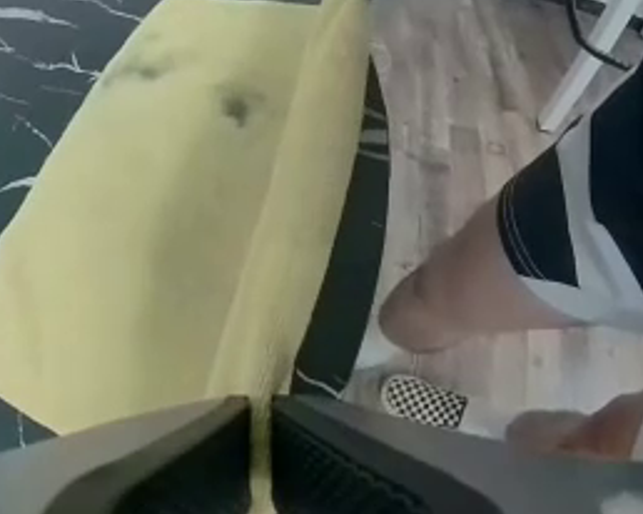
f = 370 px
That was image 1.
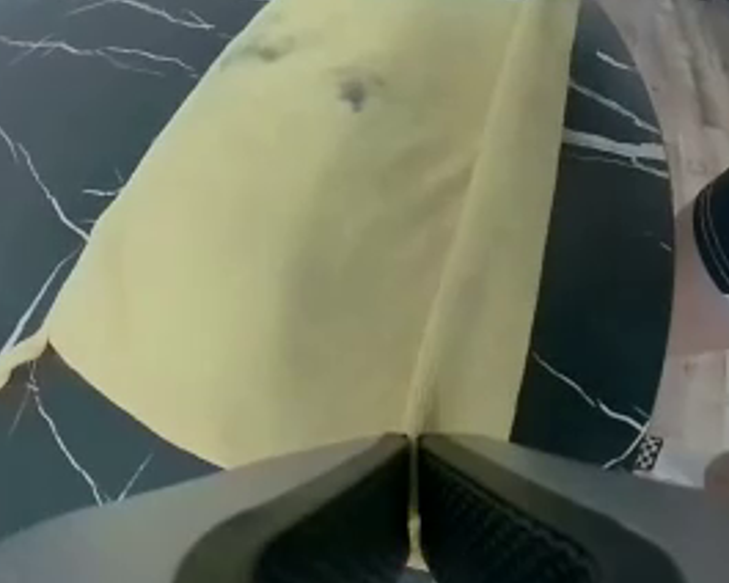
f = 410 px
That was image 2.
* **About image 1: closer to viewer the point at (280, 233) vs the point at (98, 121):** the point at (280, 233)
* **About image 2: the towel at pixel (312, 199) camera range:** 0.17 meters
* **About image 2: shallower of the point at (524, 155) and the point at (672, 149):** the point at (524, 155)
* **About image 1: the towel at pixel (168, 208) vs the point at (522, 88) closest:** the towel at pixel (168, 208)
